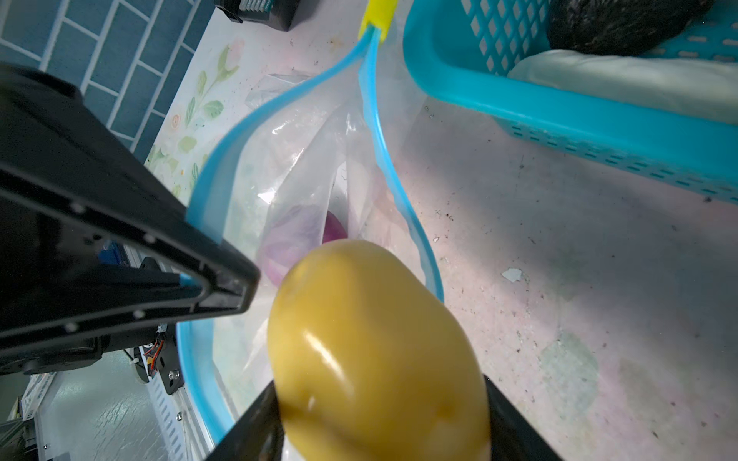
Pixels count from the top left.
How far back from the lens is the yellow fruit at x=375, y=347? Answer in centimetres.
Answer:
Depth: 7.1 centimetres.
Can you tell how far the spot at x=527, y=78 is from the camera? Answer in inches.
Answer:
The camera is 6.1 inches from the spot at x=527, y=78.
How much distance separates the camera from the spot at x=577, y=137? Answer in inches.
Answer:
3.6 inches from the camera.
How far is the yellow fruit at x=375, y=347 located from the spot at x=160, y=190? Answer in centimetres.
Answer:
~7.5 centimetres
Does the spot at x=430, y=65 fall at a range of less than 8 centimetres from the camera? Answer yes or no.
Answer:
No
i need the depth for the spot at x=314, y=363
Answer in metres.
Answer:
I'd estimate 0.072 metres.
